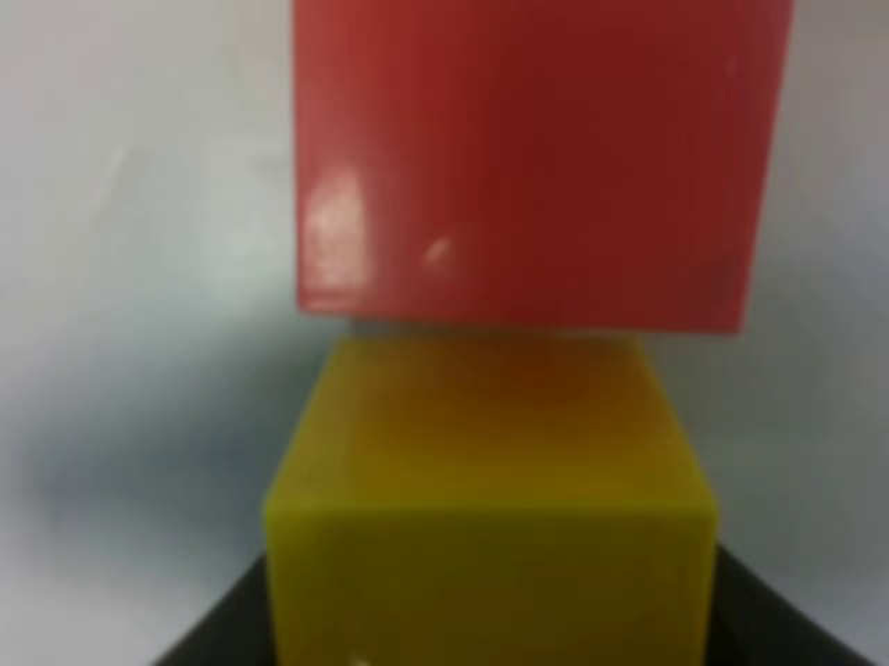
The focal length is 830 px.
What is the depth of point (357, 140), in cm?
7.4
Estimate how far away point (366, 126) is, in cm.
7.3
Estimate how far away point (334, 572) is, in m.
0.081
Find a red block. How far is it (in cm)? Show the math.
Pixel: (529, 163)
Edges: (297, 165), (766, 165)
Span in pixels = 766 - 297 = 469 px
True span: about 4.1 cm
Depth = focal length * true span / span in pixels = 830 * 4.1 / 469 = 7.3 cm
